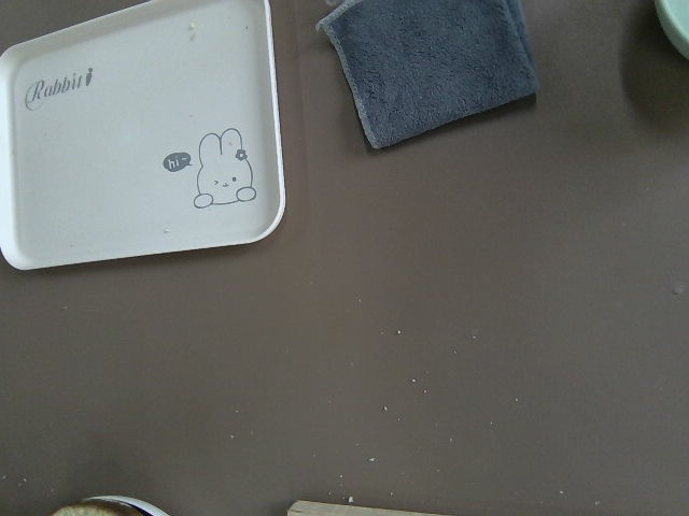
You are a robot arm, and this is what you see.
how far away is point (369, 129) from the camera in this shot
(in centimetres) Approximately 36.7 centimetres.
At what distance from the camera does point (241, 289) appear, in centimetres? Approximately 41.3 centimetres.
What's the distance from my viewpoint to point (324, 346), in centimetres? Approximately 38.9 centimetres.
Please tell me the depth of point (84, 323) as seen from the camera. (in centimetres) Approximately 46.6 centimetres.
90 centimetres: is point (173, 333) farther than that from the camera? No.
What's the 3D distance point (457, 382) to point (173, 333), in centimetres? Approximately 24.3 centimetres.
